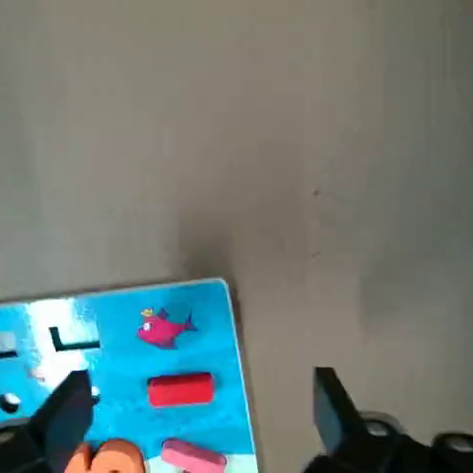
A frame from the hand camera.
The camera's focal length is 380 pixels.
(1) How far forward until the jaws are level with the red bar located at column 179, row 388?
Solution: 1.1 inches.
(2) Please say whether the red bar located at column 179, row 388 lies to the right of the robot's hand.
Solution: No.
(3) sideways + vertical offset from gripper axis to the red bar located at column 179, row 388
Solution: Left by 0.6 inches and down by 0.9 inches.
